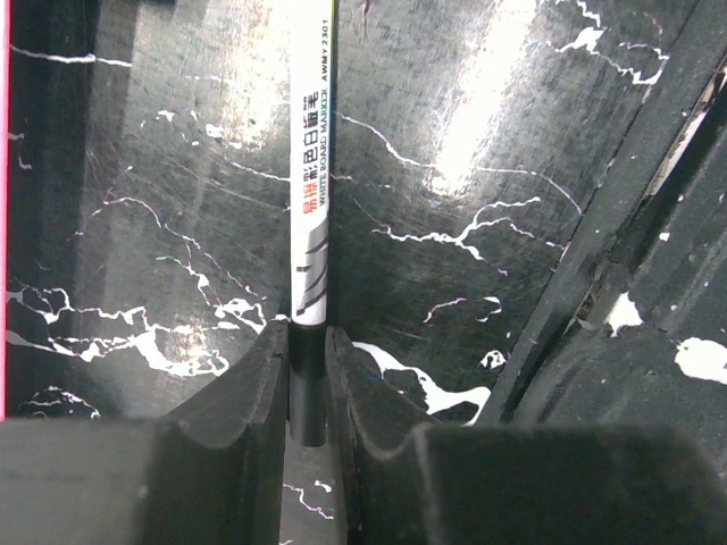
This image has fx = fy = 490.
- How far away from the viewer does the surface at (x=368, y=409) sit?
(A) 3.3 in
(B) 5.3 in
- A
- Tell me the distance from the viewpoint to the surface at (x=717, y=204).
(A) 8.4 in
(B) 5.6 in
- B
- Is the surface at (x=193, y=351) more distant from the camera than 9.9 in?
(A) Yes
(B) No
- B
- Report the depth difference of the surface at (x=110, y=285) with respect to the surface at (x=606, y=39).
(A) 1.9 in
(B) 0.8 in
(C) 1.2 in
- B
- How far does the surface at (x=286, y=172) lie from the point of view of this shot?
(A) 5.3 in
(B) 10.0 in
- A
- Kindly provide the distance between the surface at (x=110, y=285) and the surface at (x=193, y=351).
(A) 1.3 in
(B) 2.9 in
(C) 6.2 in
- A
